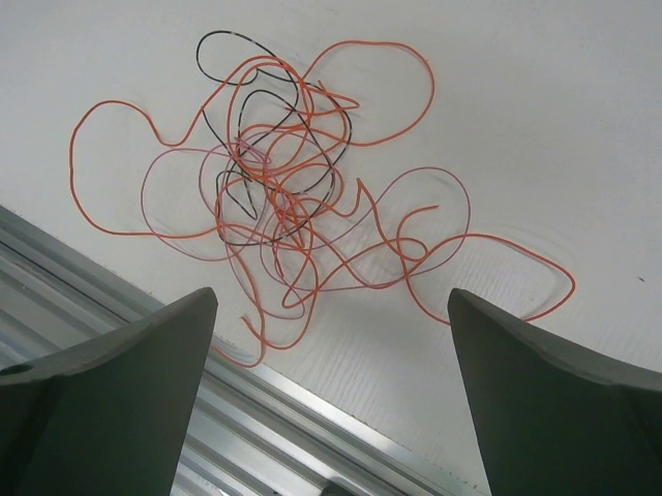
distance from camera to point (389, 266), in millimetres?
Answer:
304 mm.
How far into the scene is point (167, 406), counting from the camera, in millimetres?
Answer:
108 mm.
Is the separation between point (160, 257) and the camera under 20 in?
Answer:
Yep.
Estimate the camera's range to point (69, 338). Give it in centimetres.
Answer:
33.7 cm.
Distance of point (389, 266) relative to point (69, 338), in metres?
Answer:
0.276 m.
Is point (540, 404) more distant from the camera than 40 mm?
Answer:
Yep.
